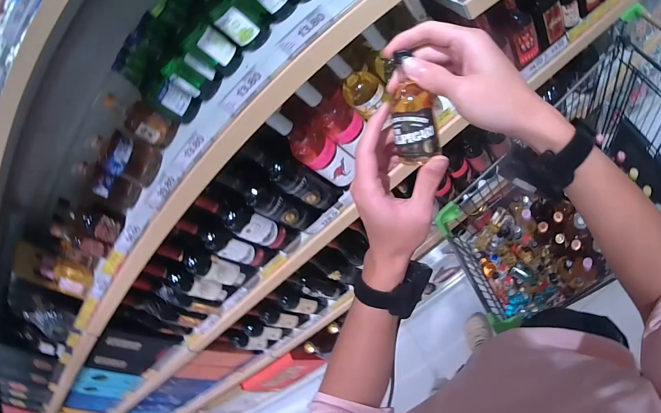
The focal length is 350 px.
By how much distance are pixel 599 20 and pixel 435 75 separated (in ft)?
2.680

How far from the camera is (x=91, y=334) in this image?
84.0 centimetres

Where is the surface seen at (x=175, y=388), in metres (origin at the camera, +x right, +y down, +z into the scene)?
(-0.818, 0.907, 1.465)

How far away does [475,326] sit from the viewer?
132.2 centimetres

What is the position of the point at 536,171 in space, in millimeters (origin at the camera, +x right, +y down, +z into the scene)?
(175, -29, 259)

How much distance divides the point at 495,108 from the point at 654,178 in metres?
0.856

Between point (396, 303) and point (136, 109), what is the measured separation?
2.186 feet

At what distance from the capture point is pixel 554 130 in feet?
0.739

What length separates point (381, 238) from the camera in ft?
1.079

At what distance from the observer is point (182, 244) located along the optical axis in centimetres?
79.7

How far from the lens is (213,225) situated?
0.785 meters

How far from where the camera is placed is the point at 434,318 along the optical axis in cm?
157.2

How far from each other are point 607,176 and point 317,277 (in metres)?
0.961

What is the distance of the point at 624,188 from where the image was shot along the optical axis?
0.207m

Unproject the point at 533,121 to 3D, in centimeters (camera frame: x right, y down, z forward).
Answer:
(15.2, -6.5, 22.5)

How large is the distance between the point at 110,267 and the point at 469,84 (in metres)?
0.824

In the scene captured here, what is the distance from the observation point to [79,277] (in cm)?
88.3

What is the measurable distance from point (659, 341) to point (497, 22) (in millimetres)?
684
